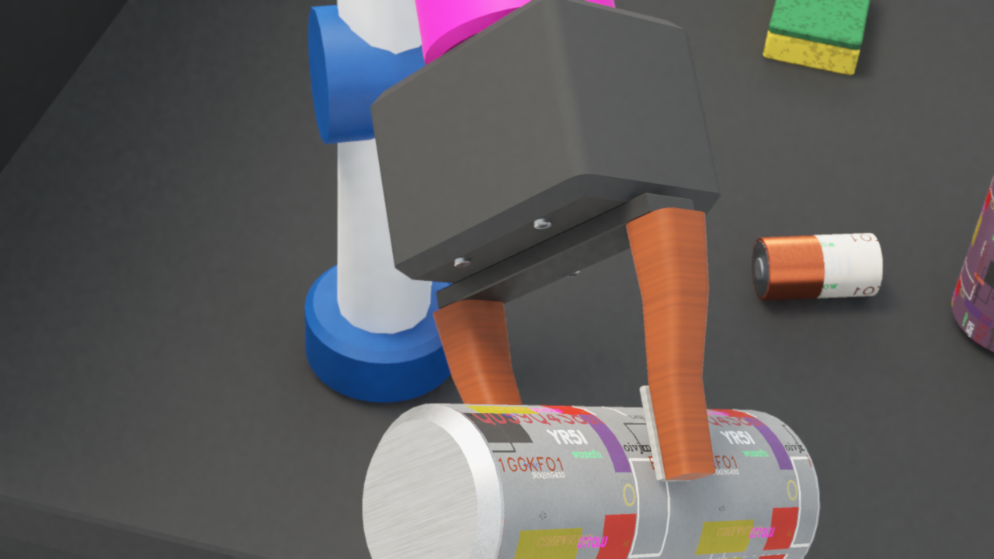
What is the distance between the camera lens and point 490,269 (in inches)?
19.70

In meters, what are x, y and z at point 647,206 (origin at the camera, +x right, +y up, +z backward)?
(0.040, 0.019, -0.456)

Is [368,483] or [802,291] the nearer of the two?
[368,483]

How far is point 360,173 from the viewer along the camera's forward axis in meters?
0.76

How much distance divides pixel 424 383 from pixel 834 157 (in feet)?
1.03

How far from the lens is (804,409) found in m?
0.85

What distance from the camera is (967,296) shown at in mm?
879

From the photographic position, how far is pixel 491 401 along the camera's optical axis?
501 millimetres

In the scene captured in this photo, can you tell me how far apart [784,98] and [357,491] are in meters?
0.41

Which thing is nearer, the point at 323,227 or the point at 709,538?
the point at 709,538

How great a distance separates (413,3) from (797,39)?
0.42m

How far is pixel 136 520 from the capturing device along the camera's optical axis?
769 mm

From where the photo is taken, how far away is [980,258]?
862mm

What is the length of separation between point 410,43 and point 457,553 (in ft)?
1.11

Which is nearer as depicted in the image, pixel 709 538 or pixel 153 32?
pixel 709 538

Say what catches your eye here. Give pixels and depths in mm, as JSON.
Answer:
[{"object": "can", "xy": [582, 487], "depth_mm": 432}]

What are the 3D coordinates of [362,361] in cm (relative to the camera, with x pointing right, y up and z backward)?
(-6.4, -3.9, -80.9)

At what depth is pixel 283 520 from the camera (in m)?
0.78
